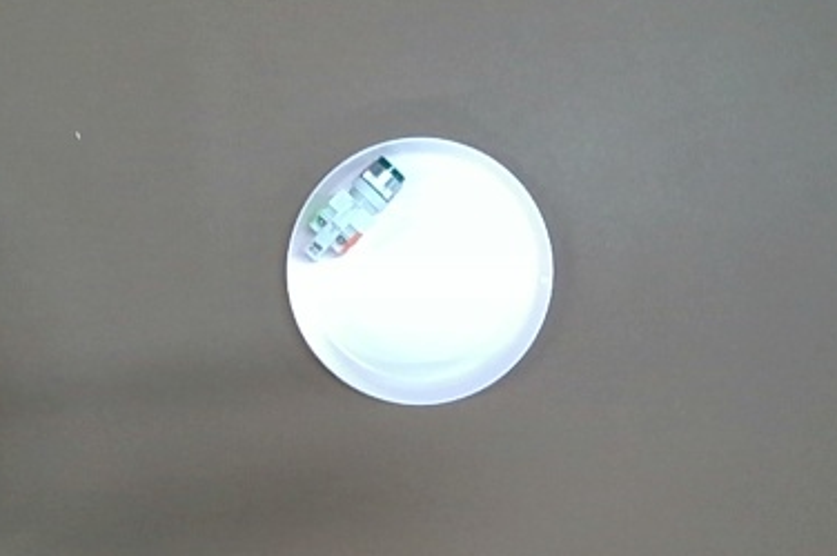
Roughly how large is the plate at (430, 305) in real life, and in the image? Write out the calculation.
Physical span ~ 18.5 cm
Edge pixels: (286, 271), (553, 271)
Span in pixels = 553 - 286 = 267 px
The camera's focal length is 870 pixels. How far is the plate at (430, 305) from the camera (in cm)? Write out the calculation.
Distance from the camera = focal length * physical span / span in pixels = 870 * 18.5 / 267 = 60.3 cm
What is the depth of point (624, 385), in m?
0.623
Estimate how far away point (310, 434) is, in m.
0.629
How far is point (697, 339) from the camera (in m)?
0.619
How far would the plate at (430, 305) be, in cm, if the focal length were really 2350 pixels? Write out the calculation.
Distance from the camera = focal length * physical span / span in pixels = 2350 * 18.5 / 267 = 162.8 cm
